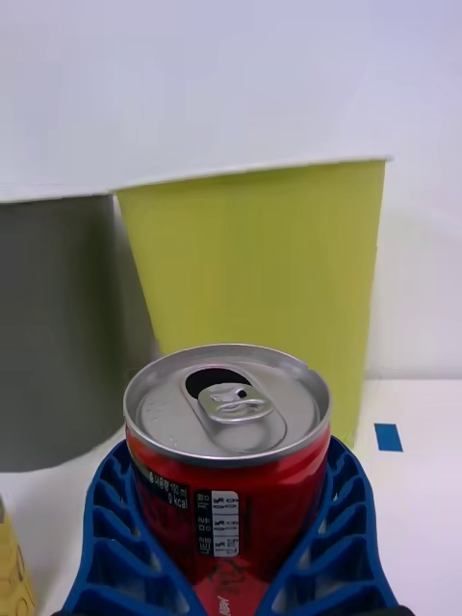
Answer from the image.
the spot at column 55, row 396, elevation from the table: 0.07 meters.
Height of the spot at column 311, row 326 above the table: 0.13 meters.
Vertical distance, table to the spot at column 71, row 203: 0.22 meters.
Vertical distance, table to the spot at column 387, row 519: 0.00 meters.
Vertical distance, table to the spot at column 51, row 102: 0.33 meters.
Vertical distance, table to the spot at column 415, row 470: 0.00 meters.
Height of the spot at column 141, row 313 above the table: 0.09 meters.
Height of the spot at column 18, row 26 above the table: 0.40 meters.
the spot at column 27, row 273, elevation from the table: 0.18 meters.
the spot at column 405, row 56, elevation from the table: 0.32 meters.
